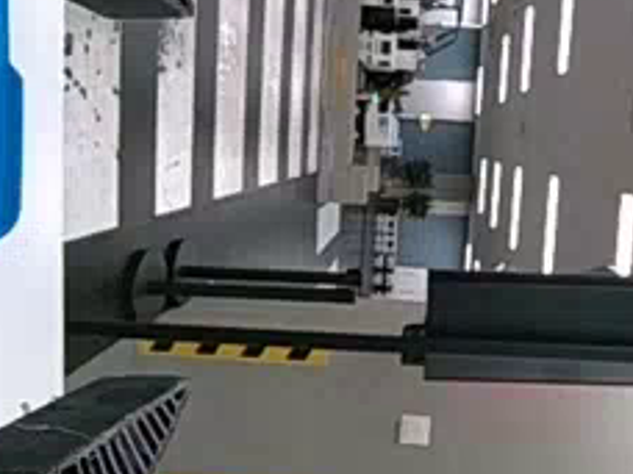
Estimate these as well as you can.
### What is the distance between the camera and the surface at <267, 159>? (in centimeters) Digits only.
410.8

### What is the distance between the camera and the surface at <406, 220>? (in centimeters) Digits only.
936.2

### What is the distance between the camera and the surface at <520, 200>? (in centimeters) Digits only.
683.2

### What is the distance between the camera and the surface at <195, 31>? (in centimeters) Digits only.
275.4

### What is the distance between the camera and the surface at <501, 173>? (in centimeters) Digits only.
775.8

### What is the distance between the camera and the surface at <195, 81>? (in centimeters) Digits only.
280.0

